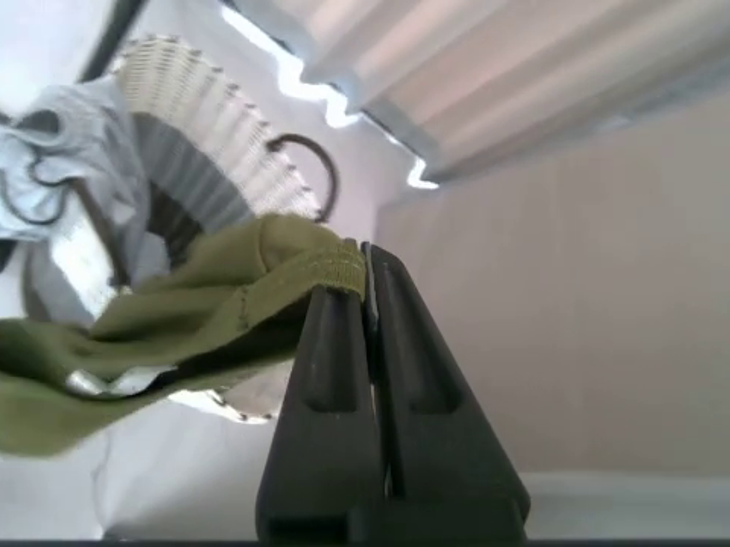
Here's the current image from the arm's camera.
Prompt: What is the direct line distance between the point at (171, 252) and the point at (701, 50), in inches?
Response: 56.0

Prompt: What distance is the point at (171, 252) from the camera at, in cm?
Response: 99.0

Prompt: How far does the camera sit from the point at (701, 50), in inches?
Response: 53.2

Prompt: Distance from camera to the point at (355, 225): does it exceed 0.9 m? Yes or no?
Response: Yes

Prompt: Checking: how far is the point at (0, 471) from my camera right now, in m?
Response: 0.741

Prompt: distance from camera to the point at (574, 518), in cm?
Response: 98.8

